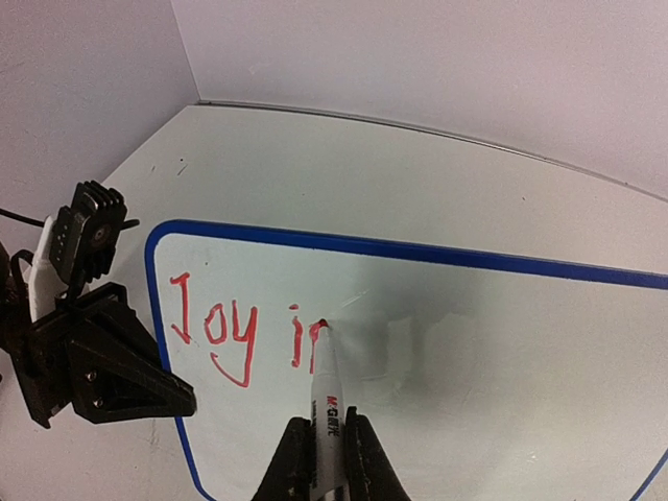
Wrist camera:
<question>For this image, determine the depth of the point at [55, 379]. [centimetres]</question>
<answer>Approximately 15.2 centimetres.</answer>
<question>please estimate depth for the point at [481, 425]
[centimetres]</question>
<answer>Approximately 14.1 centimetres.</answer>
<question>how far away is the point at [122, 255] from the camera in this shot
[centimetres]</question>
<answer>Approximately 41.7 centimetres.</answer>
